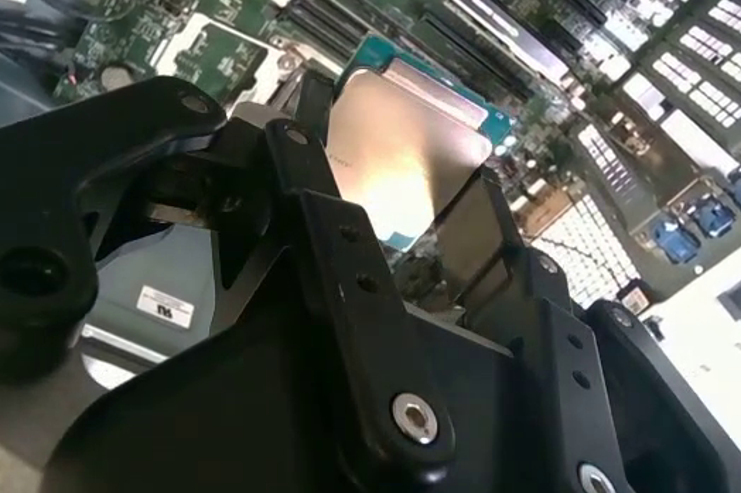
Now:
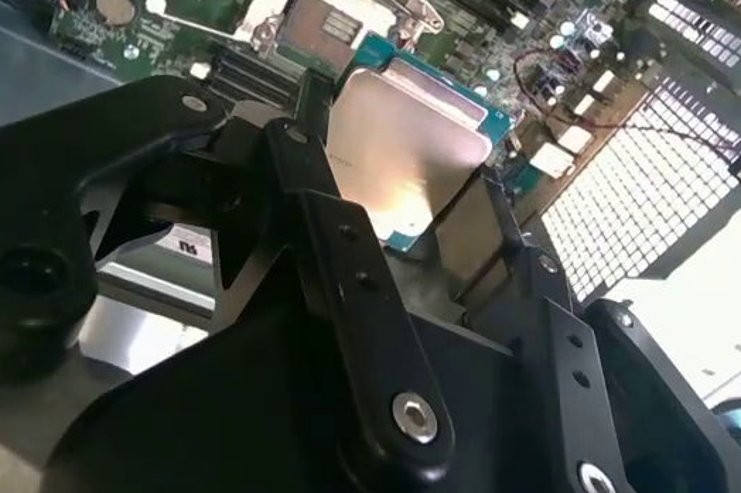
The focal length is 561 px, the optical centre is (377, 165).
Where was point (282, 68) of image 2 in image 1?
hidden
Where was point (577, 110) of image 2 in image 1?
[513, 207]
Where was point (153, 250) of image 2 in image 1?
[135, 314]
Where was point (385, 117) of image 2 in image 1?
moved
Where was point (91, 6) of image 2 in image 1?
[95, 77]
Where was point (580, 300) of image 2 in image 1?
hidden
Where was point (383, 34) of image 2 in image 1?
hidden
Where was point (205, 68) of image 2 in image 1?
hidden
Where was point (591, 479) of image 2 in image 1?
on the gripper
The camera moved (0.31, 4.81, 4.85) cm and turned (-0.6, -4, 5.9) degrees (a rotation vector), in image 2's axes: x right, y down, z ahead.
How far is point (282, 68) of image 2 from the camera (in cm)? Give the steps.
Match in image 1: hidden, so can't triangulate
Depth by eye: about 33.3 cm
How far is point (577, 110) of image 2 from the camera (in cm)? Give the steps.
Match in image 1: (513, 207)
Lens distortion: small
With the camera's turn undone = (513, 207) rotated by (0.6, 4, -5.9) degrees = (558, 185)
Disparity in y = 185 - 110 = 75 px
Pixels from centre = 185 - 165 = 20 px
Depth = (focal length * move down - pixels from centre * move ahead) / disparity = (561 * 4.81 - 20 * 4.85) / 75 = (2698.41 - 97) / 75 = 2601.41 / 75 = 34.7 cm
